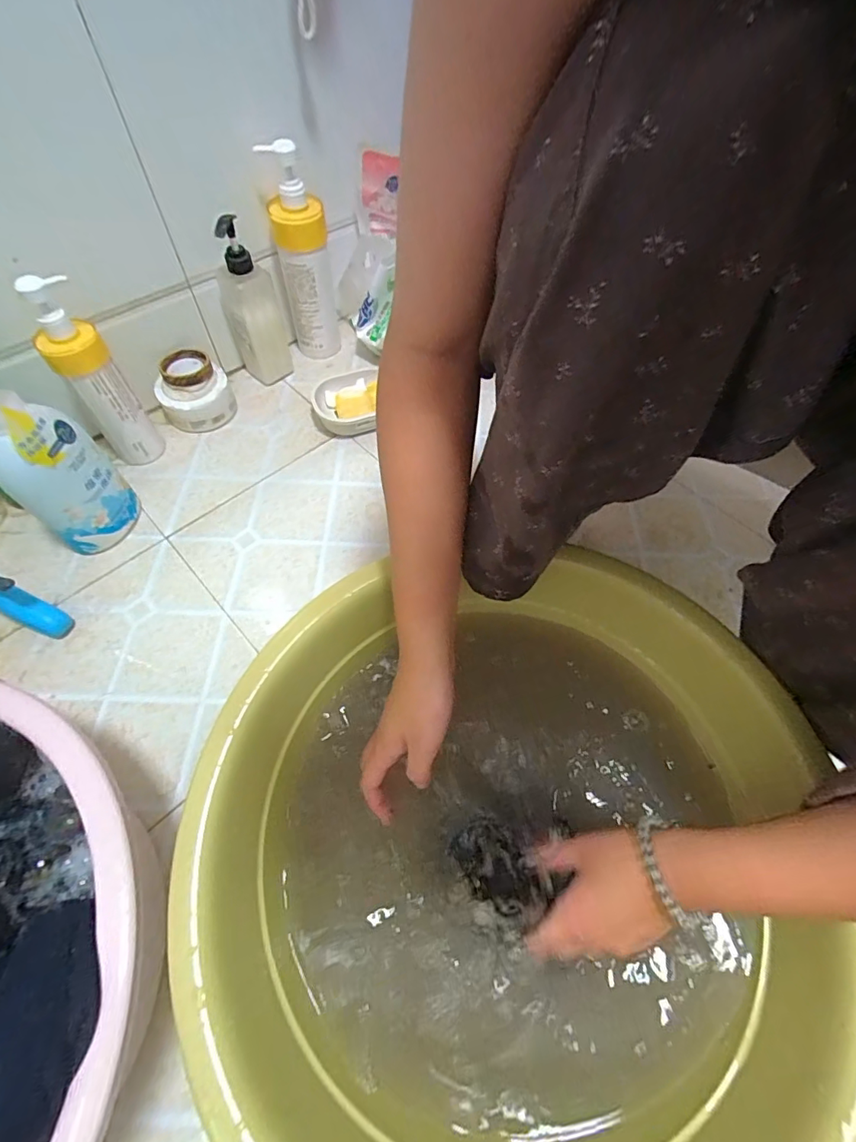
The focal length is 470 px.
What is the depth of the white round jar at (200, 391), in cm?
71.2
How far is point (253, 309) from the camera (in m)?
0.676
